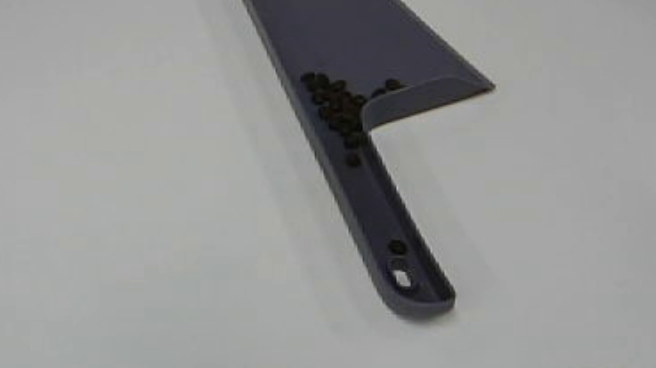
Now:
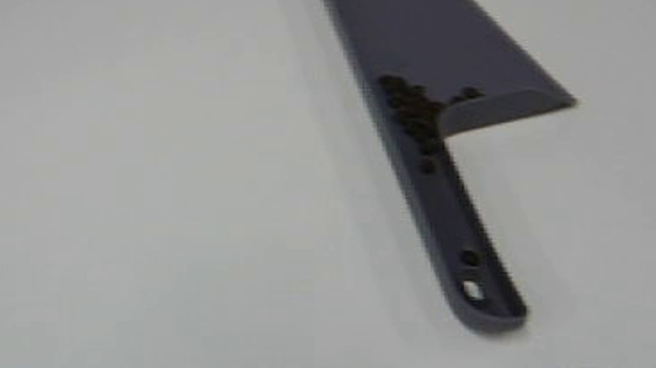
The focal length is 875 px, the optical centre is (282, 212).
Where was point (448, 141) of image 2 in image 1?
[372, 133]
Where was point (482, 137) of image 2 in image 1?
[404, 127]
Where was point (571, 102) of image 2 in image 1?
[490, 87]
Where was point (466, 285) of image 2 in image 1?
[396, 274]
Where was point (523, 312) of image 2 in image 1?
[451, 296]
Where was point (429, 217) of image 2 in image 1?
[355, 210]
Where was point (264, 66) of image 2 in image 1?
[187, 70]
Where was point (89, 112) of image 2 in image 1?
[13, 127]
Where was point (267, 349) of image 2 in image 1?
[201, 352]
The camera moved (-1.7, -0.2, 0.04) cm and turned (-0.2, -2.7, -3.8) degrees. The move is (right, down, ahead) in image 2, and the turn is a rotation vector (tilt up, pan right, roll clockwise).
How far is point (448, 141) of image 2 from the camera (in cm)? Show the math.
Same point in image 1: (372, 133)
Lens distortion: small
With the camera's turn undone = (372, 133) rotated by (0.2, 2.7, 3.8) degrees = (419, 137)
Shift in x = 419 - 448 = -29 px
Pixels from centre = 419 - 282 = 137 px
Depth = (focal length · move right - pixels from centre · move ahead) / shift = (875 · (-1.7) - 137 · 0.04) / (-29) = (-1487.5 - 5.48) / (-29) = -1492.98 / (-29) = 51.5 cm
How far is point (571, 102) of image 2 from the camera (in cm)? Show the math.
Same point in image 1: (490, 87)
Lens distortion: small
With the camera's turn undone = (490, 87) rotated by (0.2, 2.7, 3.8) degrees = (542, 98)
Shift in x = 542 - 571 = -29 px
Pixels from centre = 542 - 282 = 260 px
Depth = (focal length · move right - pixels from centre · move ahead) / shift = (875 · (-1.7) - 260 · 0.04) / (-29) = (-1487.5 - 10.4) / (-29) = -1497.9 / (-29) = 51.7 cm
